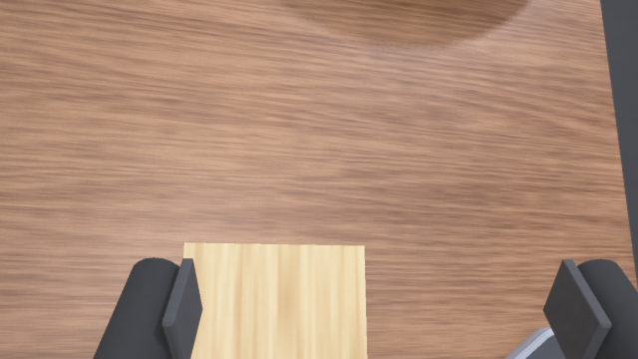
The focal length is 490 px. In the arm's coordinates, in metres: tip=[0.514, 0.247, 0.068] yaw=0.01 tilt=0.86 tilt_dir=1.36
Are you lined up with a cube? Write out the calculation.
Cube: at (280, 301)
Where the gripper would land if lowered vertically: (339, 285)
Gap right in the image ≈ -0.015 m
Gap up in the image ≈ -0.004 m
Image right, in the arm's axes = (cos(yaw), sin(yaw)) = (cos(0.01), sin(0.01)) = (1.000, 0.010)
Image up, in the arm's axes = (-sin(yaw), cos(yaw)) = (-0.010, 1.000)
Move = gap right × image right + gap up × image up = -0.015 × (1.000, 0.010) + (-0.004) × (-0.010, 1.000) = (-0.015, -0.004) m
Goal = tip + move = (0.514, 0.247) + (-0.015, -0.004) = (0.499, 0.243) m
Length of the move = √((-0.015)² + (-0.004)²) = 0.016 m
Lined up (within 0.02 m)? 0.016 < 0.02, so yes
